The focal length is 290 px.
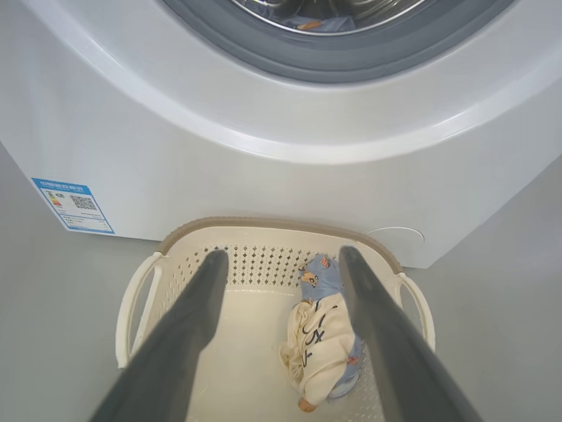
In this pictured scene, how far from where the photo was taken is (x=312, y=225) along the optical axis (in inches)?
14.66

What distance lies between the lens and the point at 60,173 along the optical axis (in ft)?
1.11

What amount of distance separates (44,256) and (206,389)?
1.033 ft

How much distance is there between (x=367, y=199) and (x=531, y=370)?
1.383 feet

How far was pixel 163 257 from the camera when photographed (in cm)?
31.4

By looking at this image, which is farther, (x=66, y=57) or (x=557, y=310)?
(x=557, y=310)

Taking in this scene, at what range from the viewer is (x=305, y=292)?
400mm

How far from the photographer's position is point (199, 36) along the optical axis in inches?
9.50

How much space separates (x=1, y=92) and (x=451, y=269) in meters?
0.68

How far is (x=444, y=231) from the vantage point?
15.92 inches

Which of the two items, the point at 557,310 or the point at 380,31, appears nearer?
the point at 380,31

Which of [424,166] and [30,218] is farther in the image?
[30,218]

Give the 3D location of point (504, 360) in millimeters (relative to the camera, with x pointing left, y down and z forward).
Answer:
(-369, 247, 435)

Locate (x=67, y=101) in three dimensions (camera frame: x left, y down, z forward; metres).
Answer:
(0.193, -0.100, 0.265)

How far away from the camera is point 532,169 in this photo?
0.31 metres

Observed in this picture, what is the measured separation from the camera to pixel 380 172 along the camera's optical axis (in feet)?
1.05

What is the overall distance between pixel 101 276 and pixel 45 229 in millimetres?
134

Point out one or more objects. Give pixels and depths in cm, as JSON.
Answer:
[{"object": "washing machine", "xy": [268, 159], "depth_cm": 31.1}]
